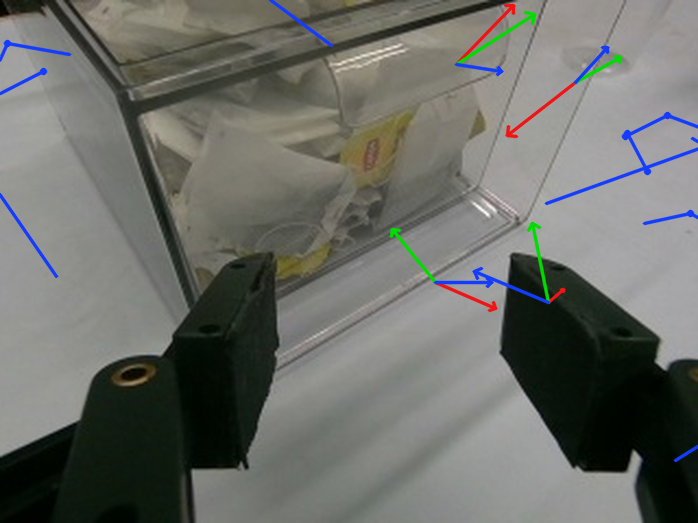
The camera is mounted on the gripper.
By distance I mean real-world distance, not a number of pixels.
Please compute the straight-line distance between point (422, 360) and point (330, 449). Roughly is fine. 5cm
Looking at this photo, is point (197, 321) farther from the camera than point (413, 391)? no
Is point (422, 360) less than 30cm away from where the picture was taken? yes
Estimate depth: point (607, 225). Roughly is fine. 23cm
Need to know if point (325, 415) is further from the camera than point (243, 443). yes
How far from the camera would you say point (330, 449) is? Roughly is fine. 15cm
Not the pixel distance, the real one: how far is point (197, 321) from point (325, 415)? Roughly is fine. 10cm
